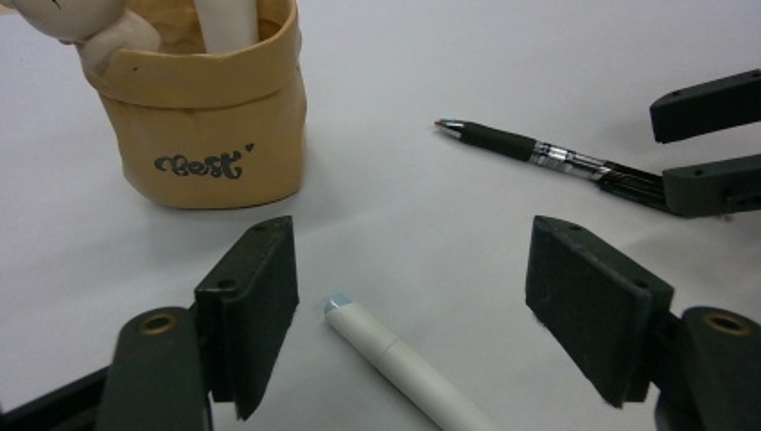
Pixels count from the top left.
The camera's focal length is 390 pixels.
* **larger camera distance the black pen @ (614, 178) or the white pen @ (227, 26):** black pen
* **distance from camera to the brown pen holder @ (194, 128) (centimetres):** 13.9
